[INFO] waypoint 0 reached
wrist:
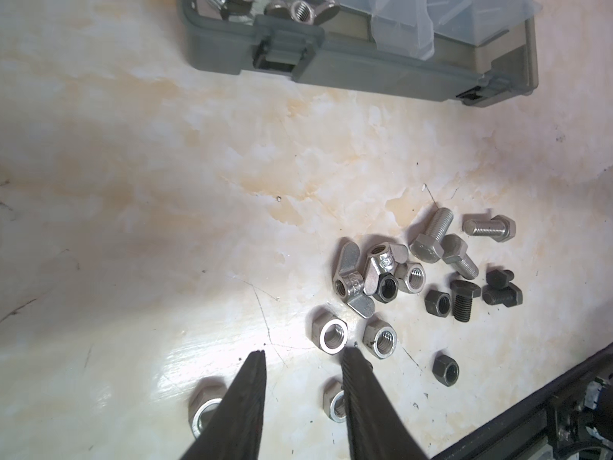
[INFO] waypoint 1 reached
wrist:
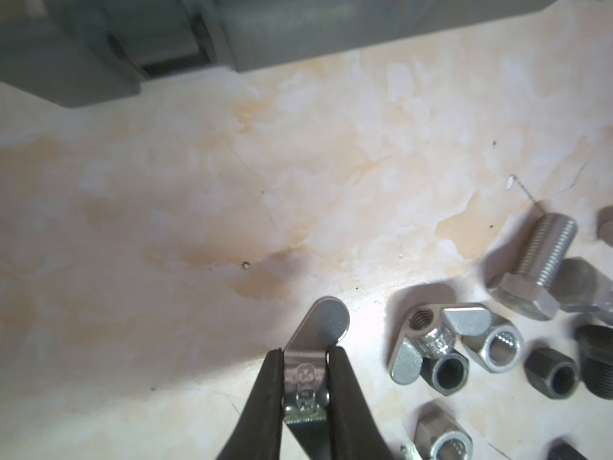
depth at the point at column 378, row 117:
123mm.
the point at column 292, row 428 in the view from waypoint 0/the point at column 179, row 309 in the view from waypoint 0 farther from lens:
The point at column 292, row 428 in the view from waypoint 0.
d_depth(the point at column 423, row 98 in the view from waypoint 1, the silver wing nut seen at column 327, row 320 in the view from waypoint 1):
30mm.
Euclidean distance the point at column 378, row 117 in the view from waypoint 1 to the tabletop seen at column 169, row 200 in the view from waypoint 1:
103mm.
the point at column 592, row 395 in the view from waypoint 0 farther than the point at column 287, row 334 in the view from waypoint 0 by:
163mm.
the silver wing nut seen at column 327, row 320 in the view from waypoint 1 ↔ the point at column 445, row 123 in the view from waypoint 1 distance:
107mm.
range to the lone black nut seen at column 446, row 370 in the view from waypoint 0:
240mm.
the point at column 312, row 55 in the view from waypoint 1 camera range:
111mm.
